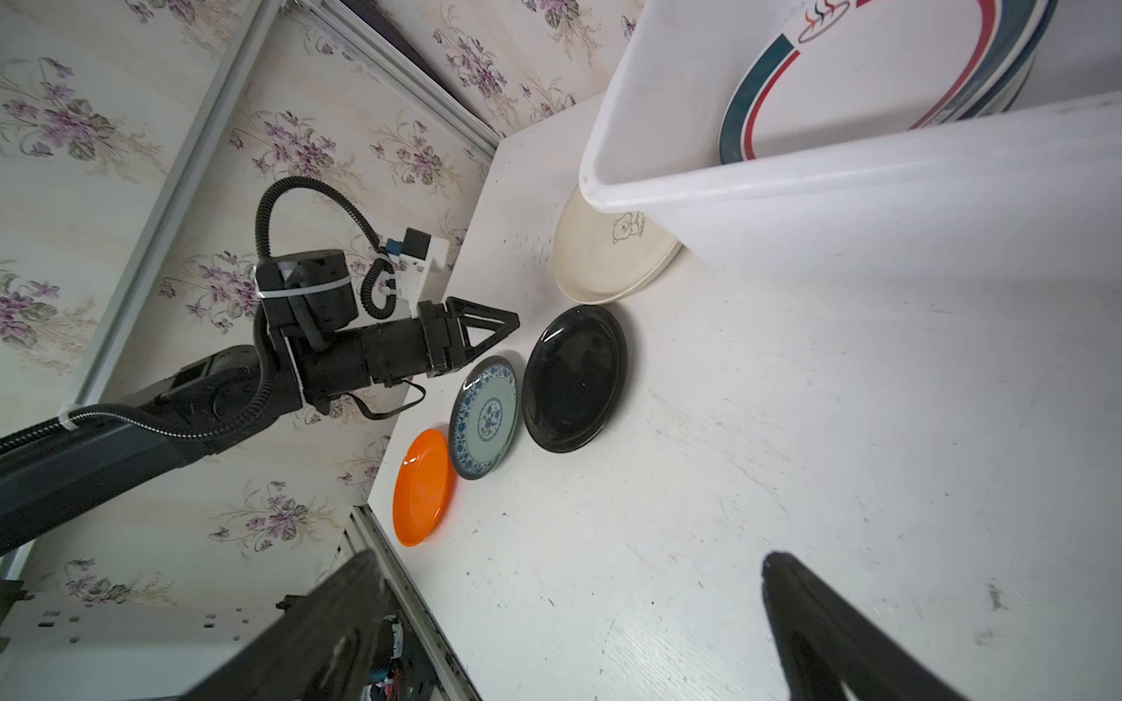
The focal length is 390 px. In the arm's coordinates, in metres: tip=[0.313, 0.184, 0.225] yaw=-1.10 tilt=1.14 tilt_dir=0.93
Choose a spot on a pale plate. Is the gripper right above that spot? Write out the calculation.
Pale plate: at (613, 252)
Spot straight below the gripper: (814, 566)
Error right in the image ≈ -0.128 m
Error up in the image ≈ 0.301 m
Image right, in the arm's axes = (cos(yaw), sin(yaw)) = (cos(-1.10), sin(-1.10)) = (0.454, -0.891)
Image up, in the arm's axes = (-sin(yaw), cos(yaw)) = (0.891, 0.454)
Move = error right × image right + error up × image up = -0.128 × (0.454, -0.891) + 0.301 × (0.891, 0.454) = (0.210, 0.251) m
Target = tip + move = (0.313, 0.184) + (0.210, 0.251) = (0.523, 0.435) m
Distance to move = √(0.210² + 0.251²) = 0.327 m
Lined up (within 0.02 m)? 0.327 ≥ 0.02, so no
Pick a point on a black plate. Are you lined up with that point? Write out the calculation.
Black plate: at (574, 378)
Spot straight below the gripper: (814, 566)
Error right in the image ≈ -0.190 m
Error up in the image ≈ 0.172 m
Image right, in the arm's axes = (cos(yaw), sin(yaw)) = (cos(-1.10), sin(-1.10)) = (0.454, -0.891)
Image up, in the arm's axes = (-sin(yaw), cos(yaw)) = (0.891, 0.454)
Move = error right × image right + error up × image up = -0.190 × (0.454, -0.891) + 0.172 × (0.891, 0.454) = (0.067, 0.247) m
Target = tip + move = (0.313, 0.184) + (0.067, 0.247) = (0.380, 0.431) m
Distance to move = √(0.067² + 0.247²) = 0.256 m
Lined up (within 0.02 m)? 0.256 ≥ 0.02, so no
